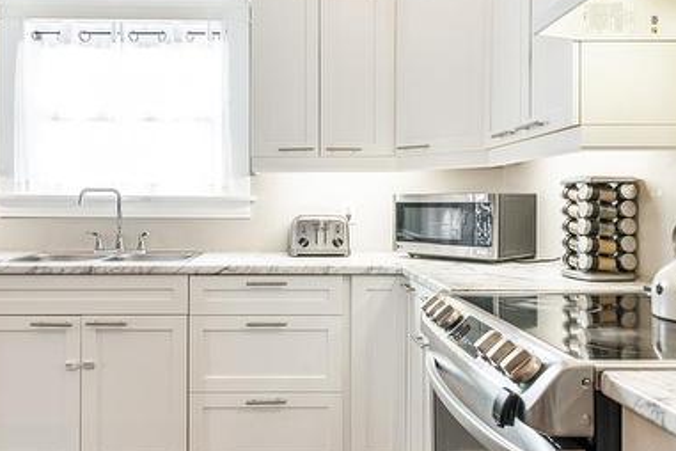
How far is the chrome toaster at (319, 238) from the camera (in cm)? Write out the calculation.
Opposite edges: (288, 235), (349, 235)
Real size ≈ 28.7 cm
Size in pixels = 349 − 288 = 61 px
Focal length ≈ 630 px
Depth = focal length × real size ÷ size in pixels = 630 × 28.7 ÷ 61 = 296.4 cm
